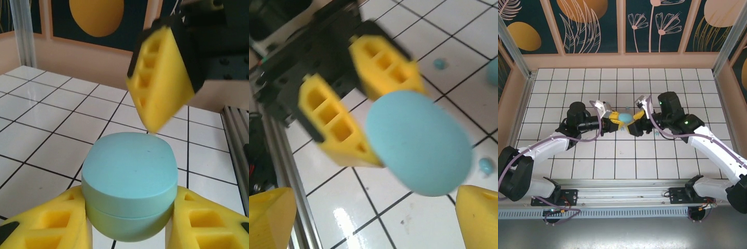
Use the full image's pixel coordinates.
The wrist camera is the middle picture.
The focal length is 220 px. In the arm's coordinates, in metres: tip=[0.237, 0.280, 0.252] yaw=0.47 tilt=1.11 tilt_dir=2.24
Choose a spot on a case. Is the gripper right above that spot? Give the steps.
Case: at (418, 142)
Where the gripper would land: (445, 244)
Offset right in the image ≈ 0.021 m (as if seen from straight overhead; perspective puts the point's pixel left of the landing spot)
Offset up in the image ≈ 0.022 m
Image right, in the arm's axes = (cos(yaw), sin(yaw)) = (cos(0.47), sin(0.47)) = (0.892, 0.453)
Image up, in the arm's axes = (-sin(yaw), cos(yaw)) = (-0.453, 0.892)
Move = offset right × image right + offset up × image up = 0.021 × (0.892, 0.453) + 0.022 × (-0.453, 0.892) = (0.009, 0.029) m
New position = tip + move = (0.237, 0.280) + (0.009, 0.029) = (0.246, 0.309) m
Length of the move = √(0.009² + 0.029²) = 0.030 m
Lined up (within 0.02 m)? 0.030 ≥ 0.02, so no
